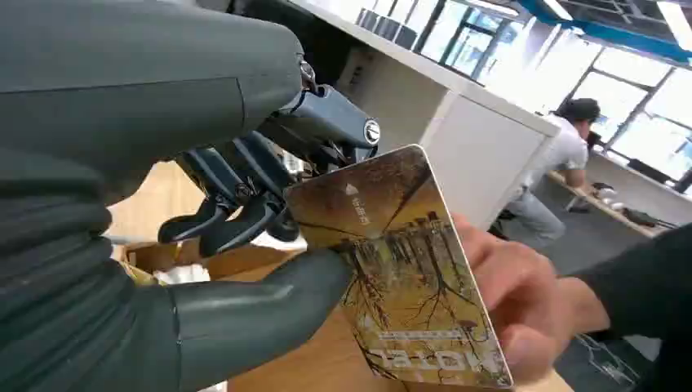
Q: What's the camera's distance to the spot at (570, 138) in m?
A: Roughly 1.93 m
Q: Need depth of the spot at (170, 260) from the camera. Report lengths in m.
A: Roughly 0.24 m
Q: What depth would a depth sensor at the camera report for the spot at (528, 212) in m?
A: Roughly 2.04 m
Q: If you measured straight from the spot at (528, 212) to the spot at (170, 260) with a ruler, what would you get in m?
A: Roughly 2.14 m
